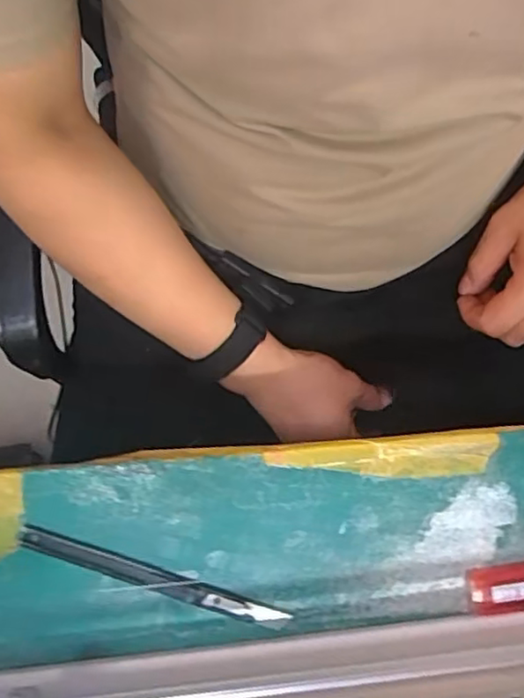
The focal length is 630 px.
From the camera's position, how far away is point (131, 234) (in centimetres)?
41.6

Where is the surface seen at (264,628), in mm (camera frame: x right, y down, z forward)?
(2, 148, 352)

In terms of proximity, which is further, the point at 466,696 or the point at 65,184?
the point at 65,184

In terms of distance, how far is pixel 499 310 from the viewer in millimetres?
417

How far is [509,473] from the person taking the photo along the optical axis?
35.6 cm

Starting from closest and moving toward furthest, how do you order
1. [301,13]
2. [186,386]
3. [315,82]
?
[301,13] < [315,82] < [186,386]

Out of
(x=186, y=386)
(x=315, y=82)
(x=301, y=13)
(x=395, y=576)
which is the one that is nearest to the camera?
(x=301, y=13)

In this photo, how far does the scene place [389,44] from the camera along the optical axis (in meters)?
0.257

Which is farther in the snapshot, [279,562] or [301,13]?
[279,562]

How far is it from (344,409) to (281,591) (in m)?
0.179

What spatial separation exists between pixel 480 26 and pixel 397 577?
284 millimetres

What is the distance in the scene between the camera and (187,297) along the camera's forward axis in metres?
0.439

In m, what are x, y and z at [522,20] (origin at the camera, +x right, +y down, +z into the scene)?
(0.116, -0.146, 0.258)

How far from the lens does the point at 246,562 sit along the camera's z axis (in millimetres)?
354

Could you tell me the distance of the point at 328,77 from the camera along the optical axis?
0.916 ft

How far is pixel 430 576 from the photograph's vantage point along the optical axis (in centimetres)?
35.3

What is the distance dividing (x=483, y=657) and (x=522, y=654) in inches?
0.72

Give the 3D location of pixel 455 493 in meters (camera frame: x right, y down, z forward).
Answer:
(0.110, 0.081, 0.356)

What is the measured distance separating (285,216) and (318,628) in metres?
0.239

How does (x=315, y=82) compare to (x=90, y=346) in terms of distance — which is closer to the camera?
(x=315, y=82)

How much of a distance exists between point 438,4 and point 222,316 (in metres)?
0.266

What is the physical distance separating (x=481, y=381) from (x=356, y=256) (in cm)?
19.3

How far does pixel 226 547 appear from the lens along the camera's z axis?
1.165 ft
